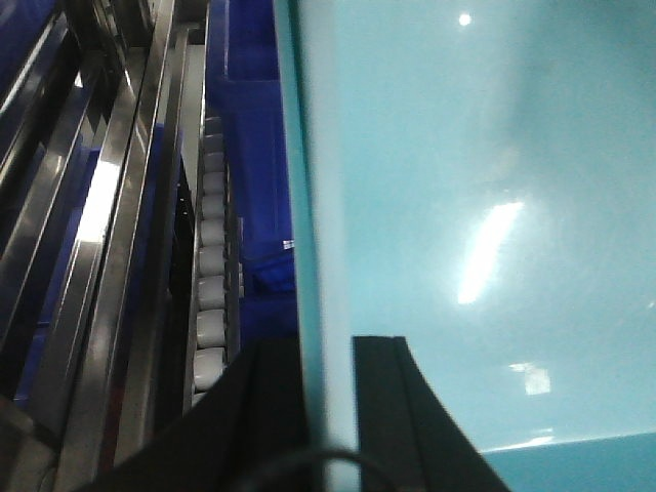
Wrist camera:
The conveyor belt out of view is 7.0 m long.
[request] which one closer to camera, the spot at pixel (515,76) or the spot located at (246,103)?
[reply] the spot at pixel (515,76)
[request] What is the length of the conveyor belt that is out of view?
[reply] 7.0 m
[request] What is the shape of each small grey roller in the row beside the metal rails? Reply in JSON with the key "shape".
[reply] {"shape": "cylindrical"}
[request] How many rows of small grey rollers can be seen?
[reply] One row
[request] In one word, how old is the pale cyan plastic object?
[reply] Unknown
